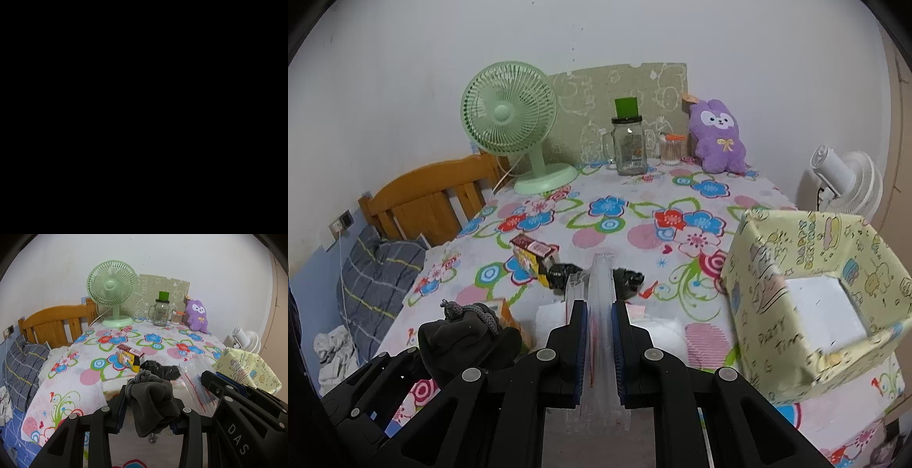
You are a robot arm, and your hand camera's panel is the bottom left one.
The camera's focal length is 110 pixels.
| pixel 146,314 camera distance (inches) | 25.9 |
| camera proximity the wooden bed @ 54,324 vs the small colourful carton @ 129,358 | small colourful carton |
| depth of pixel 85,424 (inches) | 2.3 |
